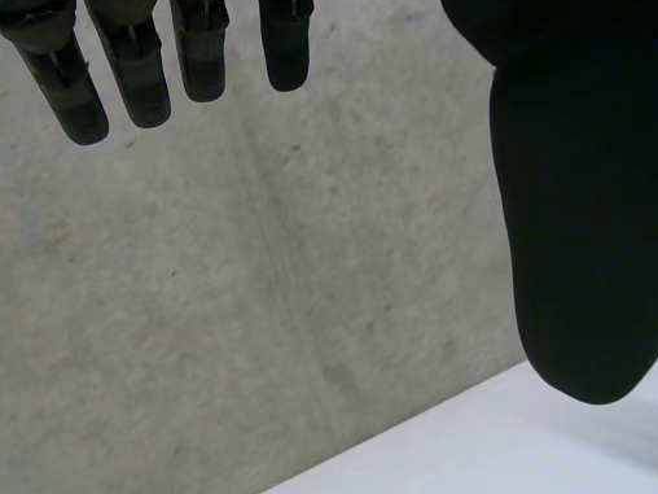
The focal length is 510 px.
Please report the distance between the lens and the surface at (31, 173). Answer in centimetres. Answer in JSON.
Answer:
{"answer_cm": 58.5}
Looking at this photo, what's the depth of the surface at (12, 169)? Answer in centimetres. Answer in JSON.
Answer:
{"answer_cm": 57.8}
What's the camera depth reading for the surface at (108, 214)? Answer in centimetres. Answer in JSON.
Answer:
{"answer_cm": 61.4}
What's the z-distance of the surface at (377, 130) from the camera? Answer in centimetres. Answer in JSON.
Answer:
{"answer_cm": 75.3}
